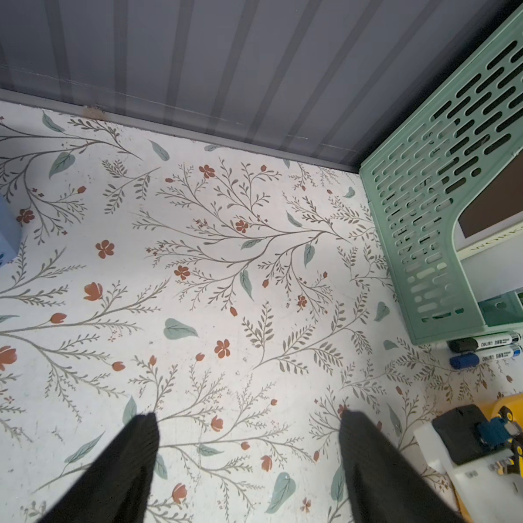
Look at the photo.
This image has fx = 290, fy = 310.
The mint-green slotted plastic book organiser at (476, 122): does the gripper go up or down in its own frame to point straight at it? up
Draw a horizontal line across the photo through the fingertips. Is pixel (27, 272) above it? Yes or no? yes
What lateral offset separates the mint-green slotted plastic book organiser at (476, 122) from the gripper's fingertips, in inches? right: 9.4 in
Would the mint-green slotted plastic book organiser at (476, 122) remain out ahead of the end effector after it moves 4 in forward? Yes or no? yes
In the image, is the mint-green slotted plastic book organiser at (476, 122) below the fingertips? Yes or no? no
